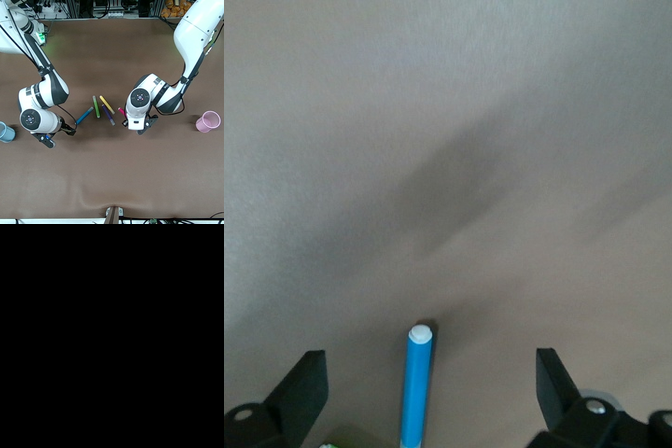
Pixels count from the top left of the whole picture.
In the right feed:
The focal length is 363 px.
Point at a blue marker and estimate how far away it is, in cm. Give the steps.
Position in the image: (418, 382)
Edges: (404, 385), (426, 387)
Span in pixels = √((426 - 404)² + (387 - 385)²) = 22 px
True span ≈ 1.5 cm
Depth = focal length × true span / span in pixels = 363 × 1.5 / 22 = 24.8 cm
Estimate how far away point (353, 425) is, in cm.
26.3
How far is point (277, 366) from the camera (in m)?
0.241
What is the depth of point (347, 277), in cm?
22.2
